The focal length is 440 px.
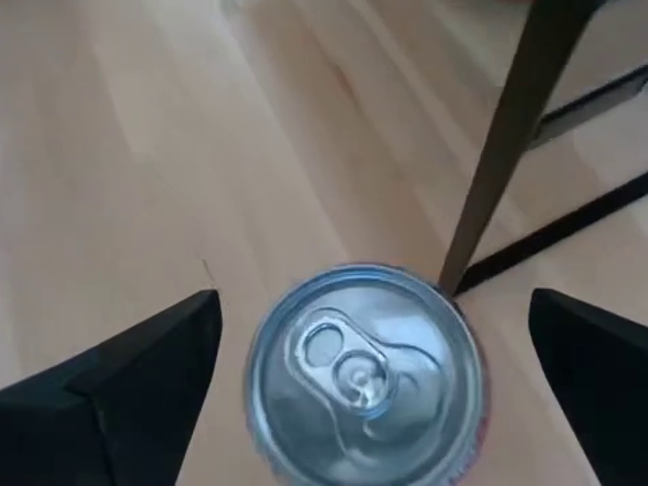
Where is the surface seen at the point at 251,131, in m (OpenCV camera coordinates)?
(-0.046, -0.071, 0.281)

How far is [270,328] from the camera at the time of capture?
110 millimetres

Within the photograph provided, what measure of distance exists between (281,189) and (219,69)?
0.107 m

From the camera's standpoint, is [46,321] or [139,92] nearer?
[46,321]

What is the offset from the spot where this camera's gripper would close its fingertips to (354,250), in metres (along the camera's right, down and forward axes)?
(0.003, -0.015, 0.135)

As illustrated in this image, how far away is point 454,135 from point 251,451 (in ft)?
0.674

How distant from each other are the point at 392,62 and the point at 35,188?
0.808 feet

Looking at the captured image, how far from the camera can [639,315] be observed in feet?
0.690

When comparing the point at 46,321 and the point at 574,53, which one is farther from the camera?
the point at 46,321

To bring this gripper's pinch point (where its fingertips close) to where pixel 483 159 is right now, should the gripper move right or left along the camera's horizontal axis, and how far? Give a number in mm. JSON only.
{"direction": "right", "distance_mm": 31}

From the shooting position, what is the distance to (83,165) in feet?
0.956

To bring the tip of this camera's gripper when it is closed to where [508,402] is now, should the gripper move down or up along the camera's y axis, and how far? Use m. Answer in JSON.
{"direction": "down", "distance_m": 0.057}

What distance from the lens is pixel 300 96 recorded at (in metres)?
0.286

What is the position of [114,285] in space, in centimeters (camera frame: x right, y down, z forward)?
(-12.1, 2.5, 25.7)

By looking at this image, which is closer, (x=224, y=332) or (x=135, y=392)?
(x=135, y=392)

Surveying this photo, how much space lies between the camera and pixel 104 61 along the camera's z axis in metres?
0.322

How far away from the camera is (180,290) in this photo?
0.250 meters

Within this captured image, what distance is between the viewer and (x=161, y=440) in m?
0.078

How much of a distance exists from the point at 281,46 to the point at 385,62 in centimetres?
7.3

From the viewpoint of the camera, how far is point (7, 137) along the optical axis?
1.017 feet

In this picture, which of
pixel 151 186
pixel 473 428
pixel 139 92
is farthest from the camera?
pixel 139 92

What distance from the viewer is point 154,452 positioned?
7.6 cm

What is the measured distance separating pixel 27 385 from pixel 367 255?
0.191 metres

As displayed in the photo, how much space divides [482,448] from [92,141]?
29.7cm

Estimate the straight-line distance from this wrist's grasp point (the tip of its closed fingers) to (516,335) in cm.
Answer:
13.7

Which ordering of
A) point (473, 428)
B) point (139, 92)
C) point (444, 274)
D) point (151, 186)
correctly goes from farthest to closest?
point (139, 92), point (151, 186), point (444, 274), point (473, 428)

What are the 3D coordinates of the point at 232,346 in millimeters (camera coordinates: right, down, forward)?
(-48, 55, 234)
